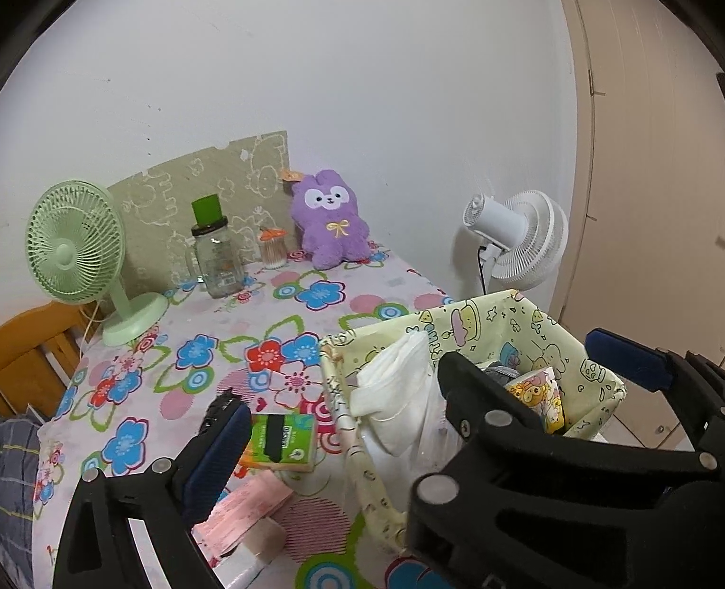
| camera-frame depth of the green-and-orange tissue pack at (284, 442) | 0.220m. |
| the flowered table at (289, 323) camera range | 0.415m. |
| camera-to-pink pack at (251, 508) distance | 0.175m. |
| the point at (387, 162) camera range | 0.663m. |
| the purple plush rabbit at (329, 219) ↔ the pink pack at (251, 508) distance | 0.486m. |
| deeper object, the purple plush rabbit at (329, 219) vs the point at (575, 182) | The point at (575, 182). |
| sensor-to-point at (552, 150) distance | 0.815m. |
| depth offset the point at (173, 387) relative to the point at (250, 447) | 0.097m. |
